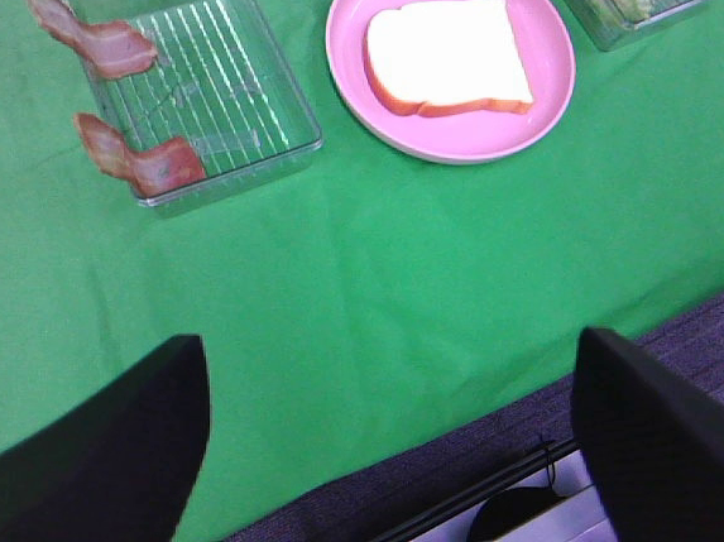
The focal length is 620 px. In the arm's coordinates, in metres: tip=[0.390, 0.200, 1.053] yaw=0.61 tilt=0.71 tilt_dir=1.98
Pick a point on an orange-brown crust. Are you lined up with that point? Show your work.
Orange-brown crust: pixel (398, 106)
Where the gripper would land if lowered vertically: (298, 408)
Error right in the image ≈ 0.067 m
Error up in the image ≈ 0.230 m
Image right, in the arm's axes = (cos(yaw), sin(yaw)) = (cos(0.61), sin(0.61)) = (0.820, 0.573)
Image up, in the arm's axes = (-sin(yaw), cos(yaw)) = (-0.573, 0.820)
Move = error right · image right + error up · image up = 0.067 · (0.820, 0.573) + 0.230 · (-0.573, 0.820) = (-0.077, 0.227) m
Goal = tip + move = (0.390, 0.200) + (-0.077, 0.227) = (0.313, 0.427) m
Length of the move = √((-0.077)² + 0.227²) = 0.240 m
Lined up (within 0.02 m)? 0.240 ≥ 0.02, so no
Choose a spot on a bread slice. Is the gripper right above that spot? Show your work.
Bread slice: pixel (440, 58)
Where the gripper would land if lowered vertically: (298, 408)
Error right in the image ≈ 0.099 m
Error up in the image ≈ 0.272 m
Image right, in the arm's axes = (cos(yaw), sin(yaw)) = (cos(0.61), sin(0.61)) = (0.820, 0.573)
Image up, in the arm's axes = (-sin(yaw), cos(yaw)) = (-0.573, 0.820)
Move = error right · image right + error up · image up = 0.099 · (0.820, 0.573) + 0.272 · (-0.573, 0.820) = (-0.075, 0.280) m
Goal = tip + move = (0.390, 0.200) + (-0.075, 0.280) = (0.315, 0.480) m
Length of the move = √((-0.075)² + 0.280²) = 0.290 m
Lined up (within 0.02 m)? 0.290 ≥ 0.02, so no
